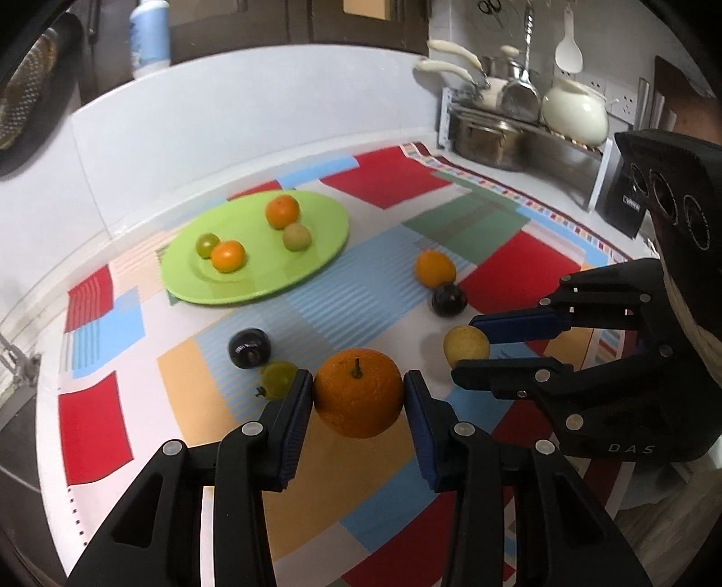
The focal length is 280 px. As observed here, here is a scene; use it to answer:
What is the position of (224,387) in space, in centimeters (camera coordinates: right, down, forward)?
(-9.4, 5.6, 17.3)

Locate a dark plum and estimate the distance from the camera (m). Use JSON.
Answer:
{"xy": [249, 348], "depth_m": 0.171}

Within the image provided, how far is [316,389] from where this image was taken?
11.2cm

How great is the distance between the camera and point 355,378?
0.105m

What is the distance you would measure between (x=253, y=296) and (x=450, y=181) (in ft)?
1.252

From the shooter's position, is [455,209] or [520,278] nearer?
[520,278]

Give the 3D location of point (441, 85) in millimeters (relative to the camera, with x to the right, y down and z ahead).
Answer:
(205, -539, 493)

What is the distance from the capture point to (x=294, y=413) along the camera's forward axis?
91 millimetres

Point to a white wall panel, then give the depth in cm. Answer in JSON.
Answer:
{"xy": [253, 127], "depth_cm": 33.1}

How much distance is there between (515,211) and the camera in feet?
1.175

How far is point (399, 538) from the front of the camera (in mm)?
107

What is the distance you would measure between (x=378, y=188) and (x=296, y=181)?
131mm

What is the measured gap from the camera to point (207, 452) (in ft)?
0.227

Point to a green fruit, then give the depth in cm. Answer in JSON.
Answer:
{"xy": [278, 380], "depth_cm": 15.4}

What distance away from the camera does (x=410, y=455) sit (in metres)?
0.141

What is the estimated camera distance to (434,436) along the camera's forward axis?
77 millimetres

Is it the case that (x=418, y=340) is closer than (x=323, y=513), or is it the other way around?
(x=323, y=513)

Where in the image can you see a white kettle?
(574, 109)

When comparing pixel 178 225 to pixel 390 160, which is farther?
pixel 390 160

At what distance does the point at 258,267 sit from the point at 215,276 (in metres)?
0.046

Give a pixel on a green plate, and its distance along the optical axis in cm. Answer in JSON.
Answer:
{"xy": [312, 264], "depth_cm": 23.6}

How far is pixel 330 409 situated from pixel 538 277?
258 millimetres
